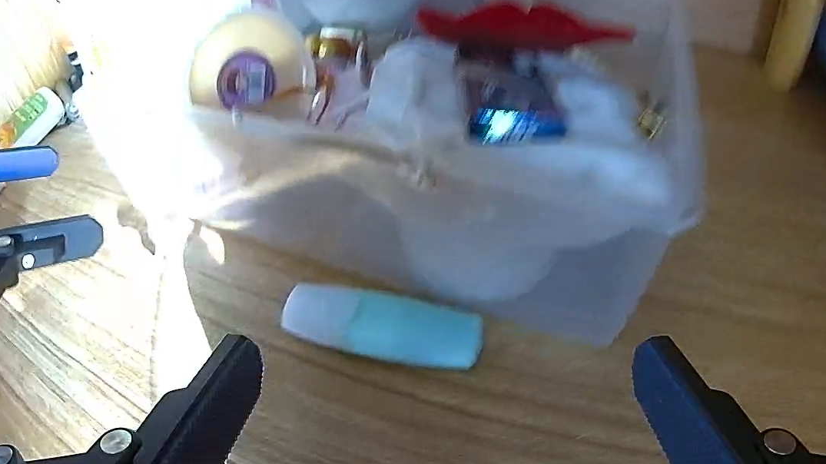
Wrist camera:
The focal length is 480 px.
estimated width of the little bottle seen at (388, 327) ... 2.5cm
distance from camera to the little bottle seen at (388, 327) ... 15.8cm
